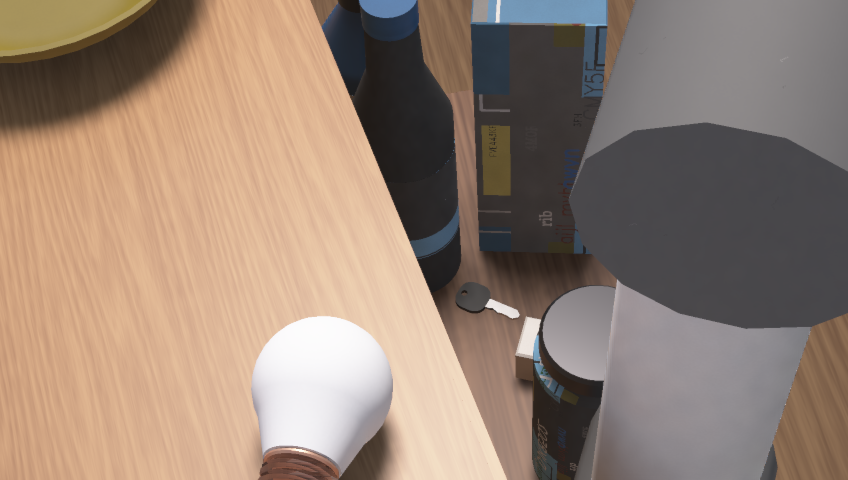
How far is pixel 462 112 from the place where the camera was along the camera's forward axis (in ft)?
3.295

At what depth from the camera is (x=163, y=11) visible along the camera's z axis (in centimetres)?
63.1

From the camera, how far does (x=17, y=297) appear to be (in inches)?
21.48

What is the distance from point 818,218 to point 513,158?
0.507 metres

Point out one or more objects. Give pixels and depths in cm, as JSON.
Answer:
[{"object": "box", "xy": [533, 116], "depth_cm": 82.4}, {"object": "bottle", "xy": [411, 135], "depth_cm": 79.9}]

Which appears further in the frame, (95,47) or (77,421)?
(95,47)

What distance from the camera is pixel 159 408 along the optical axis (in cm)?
51.4

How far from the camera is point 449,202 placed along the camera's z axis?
2.825 ft

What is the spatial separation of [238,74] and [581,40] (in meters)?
0.233

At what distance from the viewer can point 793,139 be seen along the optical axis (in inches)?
13.14

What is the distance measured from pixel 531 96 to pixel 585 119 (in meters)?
0.036

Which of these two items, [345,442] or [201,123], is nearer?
[345,442]

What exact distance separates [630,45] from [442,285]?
0.545 meters

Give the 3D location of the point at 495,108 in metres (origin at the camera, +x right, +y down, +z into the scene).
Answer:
(0.040, -0.074, 0.821)

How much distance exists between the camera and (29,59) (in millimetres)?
583

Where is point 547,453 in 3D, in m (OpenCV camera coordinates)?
(0.067, 0.116, 0.793)

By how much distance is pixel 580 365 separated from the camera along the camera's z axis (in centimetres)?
72.1

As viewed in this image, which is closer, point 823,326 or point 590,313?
point 590,313
